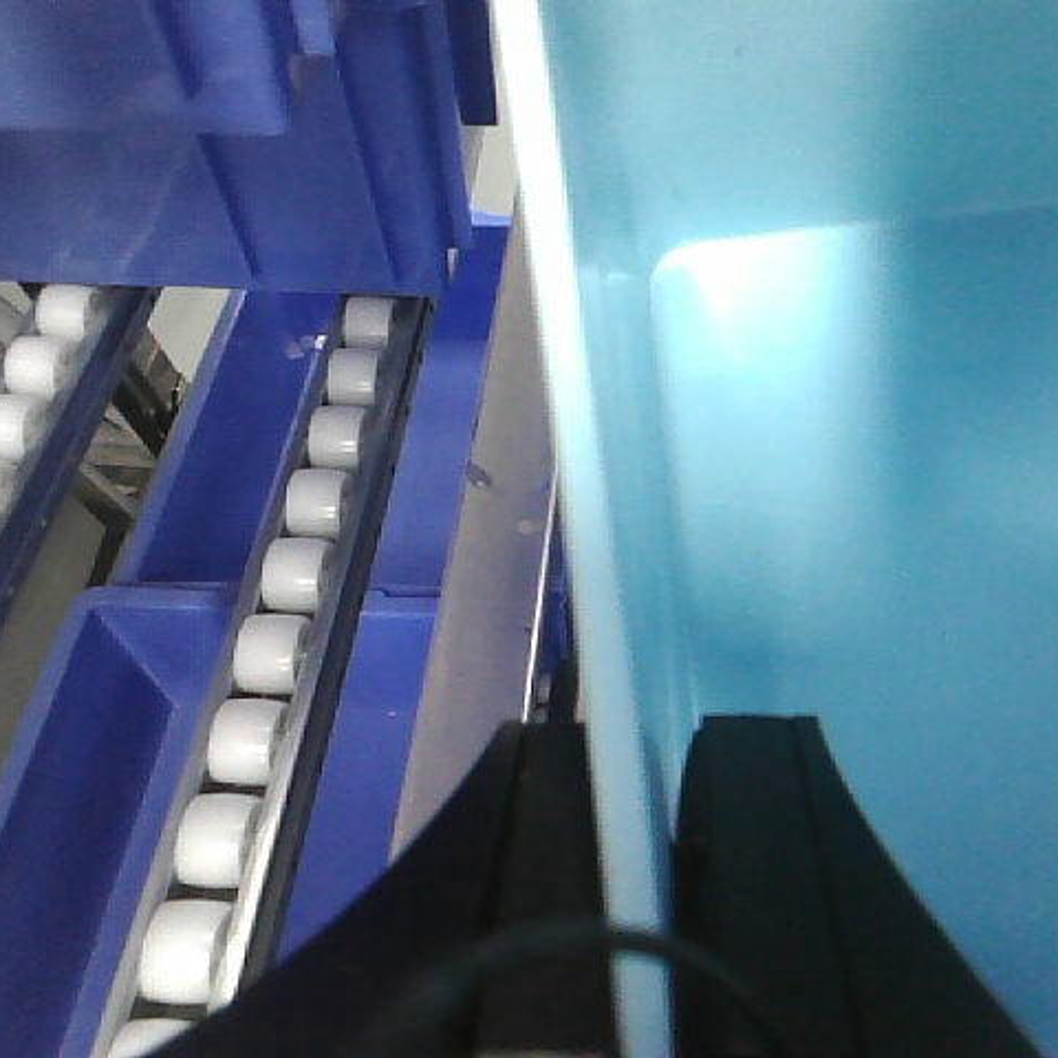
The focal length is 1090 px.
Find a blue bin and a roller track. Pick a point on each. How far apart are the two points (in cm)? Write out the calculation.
Blue bin: pixel (995, 488), depth ≈ 19.3 cm
Roller track: pixel (267, 640), depth ≈ 41.4 cm
Difference in the image plane ≈ 20.9 cm
Depth difference = 41.4 - 19.3 = 22.1 cm
Distance = √(difference in the image plane² + depth difference²) = √(20.9² + 22.1²) = 30.4 cm
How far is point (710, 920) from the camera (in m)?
0.082
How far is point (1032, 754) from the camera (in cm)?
18.8
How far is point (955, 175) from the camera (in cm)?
19.6
